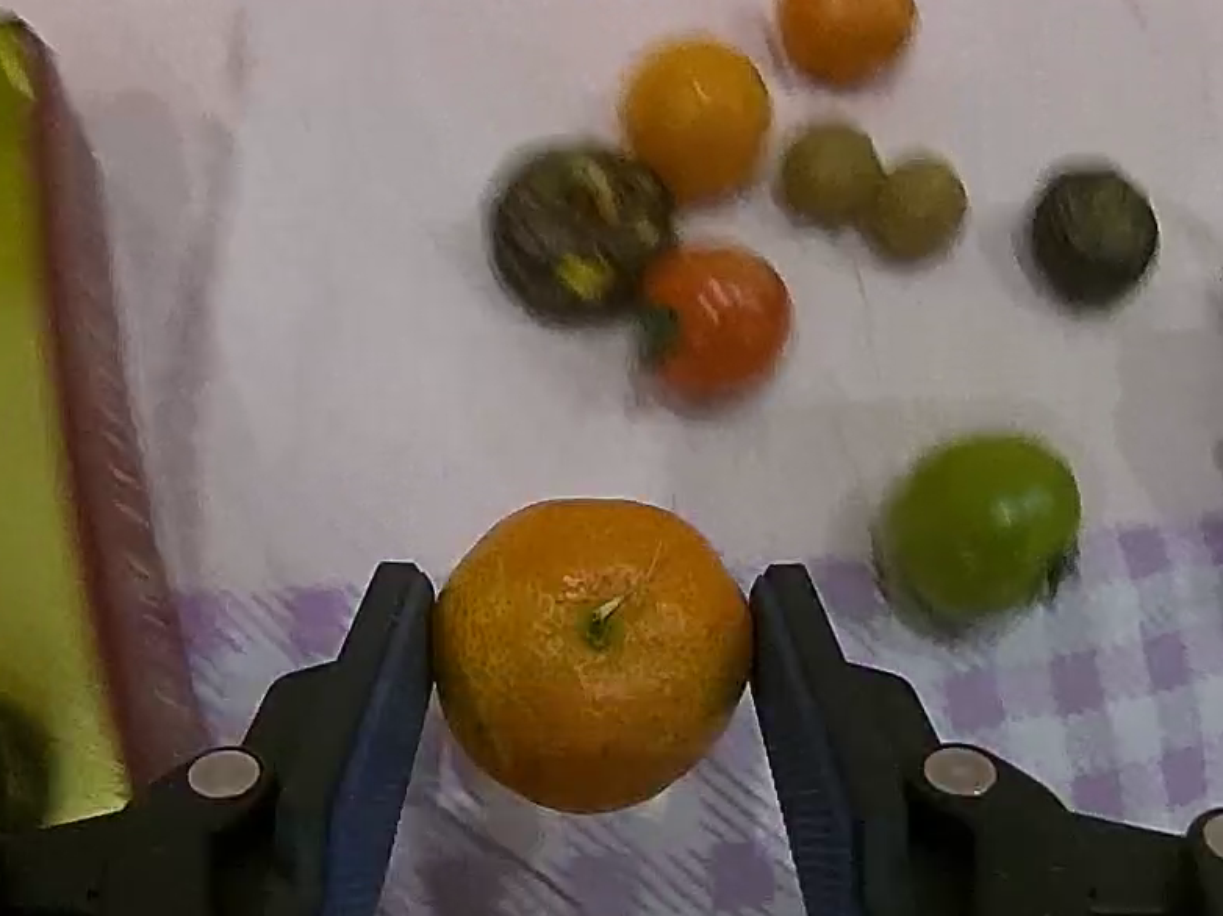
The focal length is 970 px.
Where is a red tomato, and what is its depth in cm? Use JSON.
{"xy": [717, 307], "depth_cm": 18.2}
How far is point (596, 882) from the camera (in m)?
0.15
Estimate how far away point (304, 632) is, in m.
0.17
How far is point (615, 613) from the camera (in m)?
0.11
